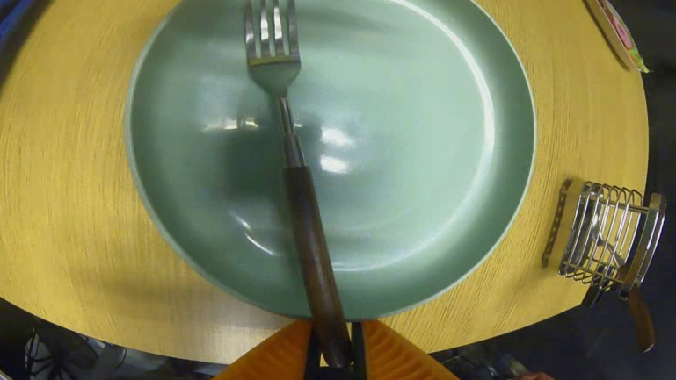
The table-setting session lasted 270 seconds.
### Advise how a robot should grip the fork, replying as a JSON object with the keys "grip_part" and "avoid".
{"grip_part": "the dark brown handle", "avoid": "the metal tines"}

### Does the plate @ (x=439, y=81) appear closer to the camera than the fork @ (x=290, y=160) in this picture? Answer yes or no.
no

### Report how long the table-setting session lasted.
The table-setting session lasted 270 seconds.

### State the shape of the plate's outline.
The plate's outline is round.

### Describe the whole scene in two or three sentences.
A fork with a dark brown handle lies over a glossy green plate on a light wooden table, with its handle end near a pair of orange gripper fingers. To the right, a metal wire holder with brown-handled utensils sits near the table's edge. A dark floor is visible beyond the table.

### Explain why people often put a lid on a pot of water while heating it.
A lid traps heat and steam, so the water boils sooner.

